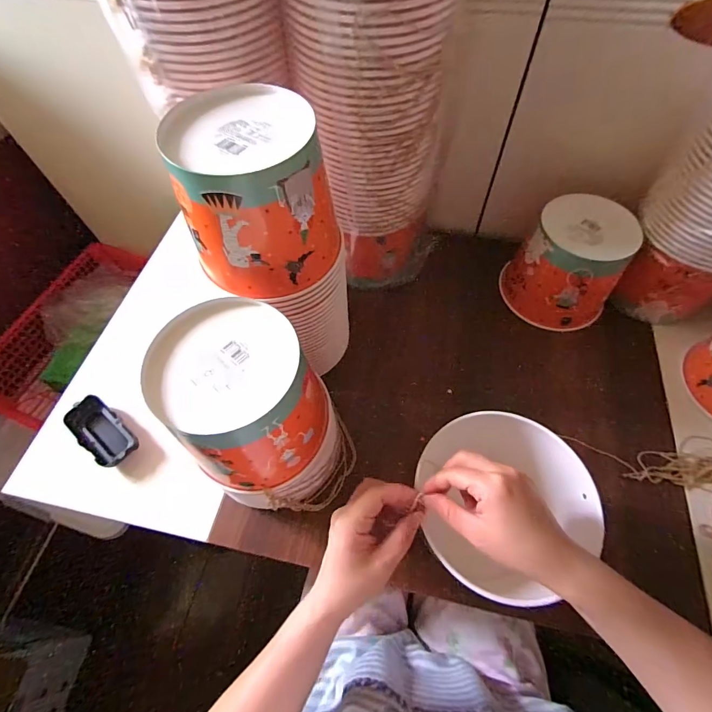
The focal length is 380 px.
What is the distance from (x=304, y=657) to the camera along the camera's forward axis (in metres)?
0.32

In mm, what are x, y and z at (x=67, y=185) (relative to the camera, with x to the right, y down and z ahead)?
(-710, -419, 944)

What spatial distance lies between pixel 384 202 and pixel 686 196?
0.35 meters

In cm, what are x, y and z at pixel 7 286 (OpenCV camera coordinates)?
(-81.3, -16.3, 89.5)

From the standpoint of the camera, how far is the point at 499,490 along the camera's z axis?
28.3 cm

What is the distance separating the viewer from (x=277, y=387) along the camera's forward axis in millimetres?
311

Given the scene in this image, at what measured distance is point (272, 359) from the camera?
1.072 ft

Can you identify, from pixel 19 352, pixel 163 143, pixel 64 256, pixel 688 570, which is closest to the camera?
pixel 163 143

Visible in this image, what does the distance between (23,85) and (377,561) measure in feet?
3.73

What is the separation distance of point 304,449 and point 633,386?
478 mm

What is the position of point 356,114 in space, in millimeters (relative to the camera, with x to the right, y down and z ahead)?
(0, -246, 391)

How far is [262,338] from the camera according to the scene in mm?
340

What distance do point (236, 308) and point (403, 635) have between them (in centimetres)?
48.7

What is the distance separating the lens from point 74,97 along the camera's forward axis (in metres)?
0.88

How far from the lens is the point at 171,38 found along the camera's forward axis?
355mm

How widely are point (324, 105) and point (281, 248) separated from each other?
0.17 meters

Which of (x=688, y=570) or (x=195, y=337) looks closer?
(x=195, y=337)

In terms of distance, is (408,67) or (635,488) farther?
(635,488)

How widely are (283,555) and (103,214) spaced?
1.03 meters

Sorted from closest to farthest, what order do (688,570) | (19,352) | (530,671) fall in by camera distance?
(688,570)
(530,671)
(19,352)

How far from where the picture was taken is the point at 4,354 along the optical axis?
2.905 ft

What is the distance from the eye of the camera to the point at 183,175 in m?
0.30

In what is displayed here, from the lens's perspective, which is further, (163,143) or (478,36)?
(478,36)
